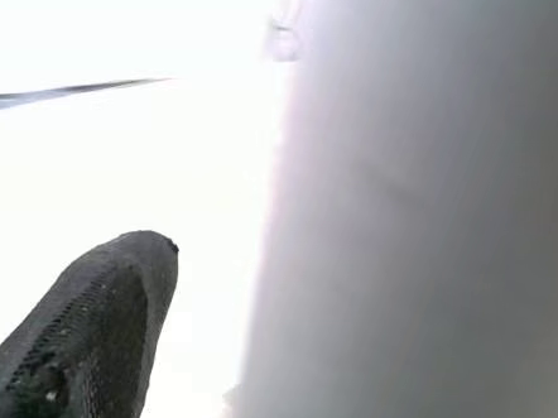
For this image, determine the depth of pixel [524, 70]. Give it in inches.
3.6

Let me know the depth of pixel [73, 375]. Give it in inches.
2.5

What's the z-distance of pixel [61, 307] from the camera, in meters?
0.066

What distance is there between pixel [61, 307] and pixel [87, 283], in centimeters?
0.4

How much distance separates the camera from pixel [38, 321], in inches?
2.6

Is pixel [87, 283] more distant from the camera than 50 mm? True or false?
True

